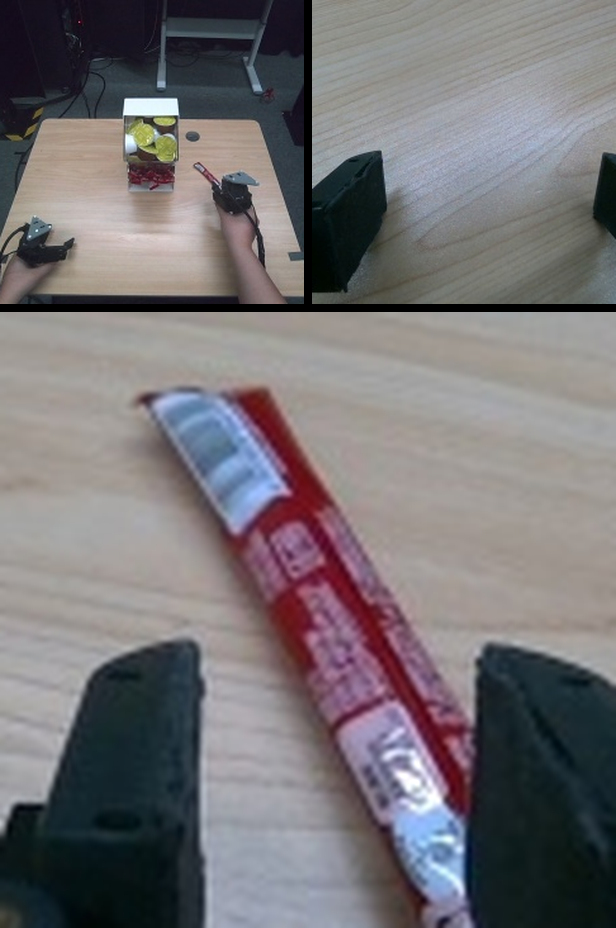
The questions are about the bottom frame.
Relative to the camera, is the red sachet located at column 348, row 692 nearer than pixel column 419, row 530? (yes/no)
Yes.
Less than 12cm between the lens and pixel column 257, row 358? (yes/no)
No.
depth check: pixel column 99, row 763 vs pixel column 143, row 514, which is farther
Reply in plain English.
Of pixel column 99, row 763 and pixel column 143, row 514, the one sitting further away is pixel column 143, row 514.
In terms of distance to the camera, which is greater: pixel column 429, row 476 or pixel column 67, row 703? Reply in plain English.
Depth comparison of pixel column 429, row 476 and pixel column 67, row 703: the farther is pixel column 429, row 476.
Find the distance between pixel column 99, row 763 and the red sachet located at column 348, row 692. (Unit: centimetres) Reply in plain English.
A straight line from pixel column 99, row 763 to the red sachet located at column 348, row 692 would be 9.5cm long.
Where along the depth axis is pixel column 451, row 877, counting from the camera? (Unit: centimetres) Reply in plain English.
The distance between the lens and pixel column 451, row 877 is 15.4cm.
